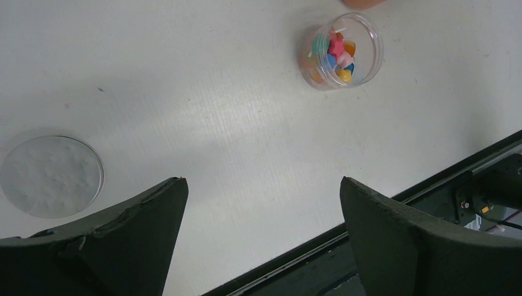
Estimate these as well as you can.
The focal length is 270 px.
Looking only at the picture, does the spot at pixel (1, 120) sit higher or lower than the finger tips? higher
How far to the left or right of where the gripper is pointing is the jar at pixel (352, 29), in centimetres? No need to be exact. right by 11
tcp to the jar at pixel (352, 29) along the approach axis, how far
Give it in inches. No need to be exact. 10
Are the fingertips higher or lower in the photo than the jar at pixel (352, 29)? lower
